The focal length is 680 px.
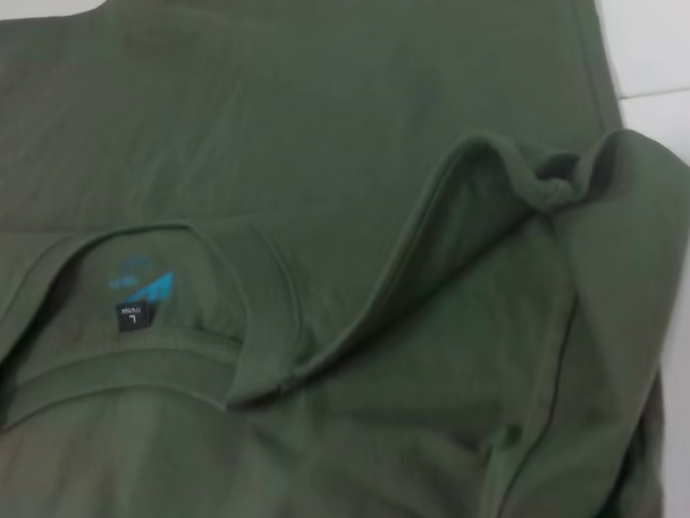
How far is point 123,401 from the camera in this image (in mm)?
313

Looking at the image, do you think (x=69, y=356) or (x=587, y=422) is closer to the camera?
(x=587, y=422)

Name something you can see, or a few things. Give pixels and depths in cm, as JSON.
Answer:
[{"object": "label", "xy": [140, 293], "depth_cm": 34.7}]

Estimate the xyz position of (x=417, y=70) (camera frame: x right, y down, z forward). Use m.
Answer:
(0.038, -0.099, 0.364)

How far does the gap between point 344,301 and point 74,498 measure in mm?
141

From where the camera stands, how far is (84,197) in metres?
0.410

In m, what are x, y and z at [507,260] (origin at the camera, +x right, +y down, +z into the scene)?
(0.065, 0.001, 0.277)

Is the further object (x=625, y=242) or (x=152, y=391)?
(x=152, y=391)

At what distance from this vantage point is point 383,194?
1.062ft

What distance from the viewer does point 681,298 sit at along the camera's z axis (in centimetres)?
24.6

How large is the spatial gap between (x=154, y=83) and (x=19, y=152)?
104 mm

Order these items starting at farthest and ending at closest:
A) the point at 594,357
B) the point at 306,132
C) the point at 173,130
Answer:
the point at 173,130 → the point at 306,132 → the point at 594,357

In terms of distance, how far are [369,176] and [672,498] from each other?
0.618 feet

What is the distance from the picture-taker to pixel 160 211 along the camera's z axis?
0.377 metres

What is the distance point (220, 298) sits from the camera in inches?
12.80

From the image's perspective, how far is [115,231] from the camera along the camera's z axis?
0.378m

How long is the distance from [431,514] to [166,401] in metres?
0.131

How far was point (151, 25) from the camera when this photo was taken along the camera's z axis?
49.6cm
